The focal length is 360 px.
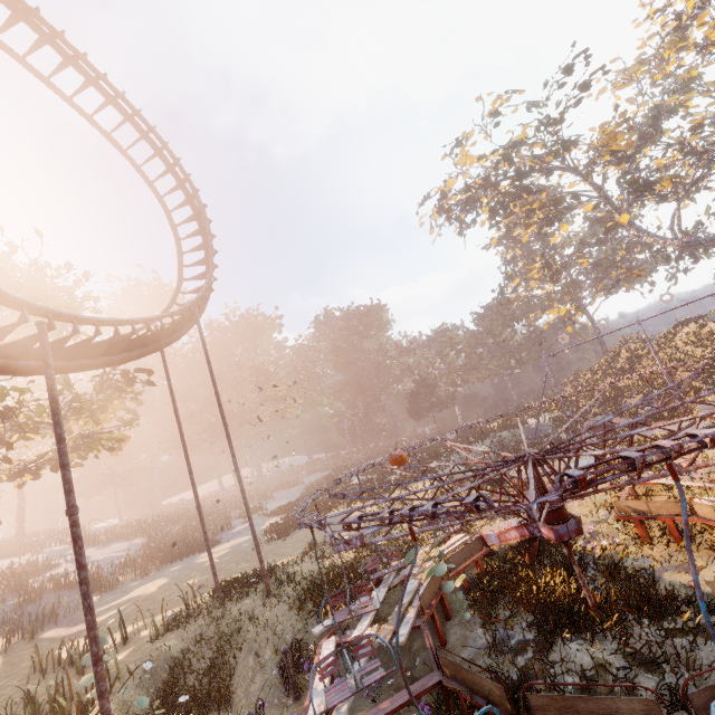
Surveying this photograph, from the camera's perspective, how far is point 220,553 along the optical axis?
2342 centimetres

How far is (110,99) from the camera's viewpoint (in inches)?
637

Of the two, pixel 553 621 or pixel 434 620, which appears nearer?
pixel 553 621

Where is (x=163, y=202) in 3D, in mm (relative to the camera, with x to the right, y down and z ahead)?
(-10149, -8102, 18719)

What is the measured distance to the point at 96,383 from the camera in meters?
19.0

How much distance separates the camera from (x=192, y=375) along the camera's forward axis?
62875 mm

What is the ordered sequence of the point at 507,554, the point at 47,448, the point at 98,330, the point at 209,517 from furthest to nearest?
the point at 47,448 > the point at 209,517 > the point at 507,554 > the point at 98,330

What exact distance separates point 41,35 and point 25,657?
25.3 meters

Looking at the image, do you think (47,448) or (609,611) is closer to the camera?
(609,611)

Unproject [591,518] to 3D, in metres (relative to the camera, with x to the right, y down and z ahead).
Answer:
(6.23, 4.30, 9.52)

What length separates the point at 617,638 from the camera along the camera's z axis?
659cm

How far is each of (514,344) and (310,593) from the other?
6545 cm

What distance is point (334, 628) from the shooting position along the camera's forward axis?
902cm

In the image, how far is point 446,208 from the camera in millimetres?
30984

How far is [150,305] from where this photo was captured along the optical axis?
60.8 metres

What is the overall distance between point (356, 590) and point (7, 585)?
2769 cm

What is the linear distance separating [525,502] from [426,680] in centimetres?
367

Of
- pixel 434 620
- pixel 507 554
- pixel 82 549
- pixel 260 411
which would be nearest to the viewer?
pixel 82 549

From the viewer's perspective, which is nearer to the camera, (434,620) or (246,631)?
(434,620)

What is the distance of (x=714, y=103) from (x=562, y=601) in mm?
31813

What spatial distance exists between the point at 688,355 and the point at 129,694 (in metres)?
36.1

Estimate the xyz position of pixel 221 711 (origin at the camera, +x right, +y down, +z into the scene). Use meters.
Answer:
(-3.50, 9.13, 9.23)

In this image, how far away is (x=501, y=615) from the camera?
843cm
